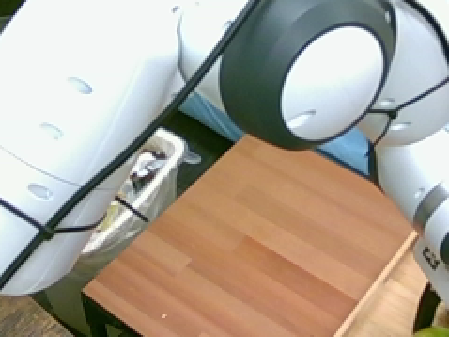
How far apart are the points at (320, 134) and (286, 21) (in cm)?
6.9
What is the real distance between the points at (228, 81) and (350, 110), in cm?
7.0
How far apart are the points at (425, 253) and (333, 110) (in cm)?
59.1
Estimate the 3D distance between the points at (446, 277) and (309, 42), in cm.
60.1
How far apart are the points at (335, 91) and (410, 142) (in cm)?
20.4
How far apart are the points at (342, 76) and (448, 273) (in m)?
0.575
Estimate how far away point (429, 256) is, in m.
0.934
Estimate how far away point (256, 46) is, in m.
0.399
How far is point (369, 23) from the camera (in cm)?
40.7
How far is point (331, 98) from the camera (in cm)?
40.5
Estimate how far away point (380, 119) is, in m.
0.561
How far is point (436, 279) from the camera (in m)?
0.920
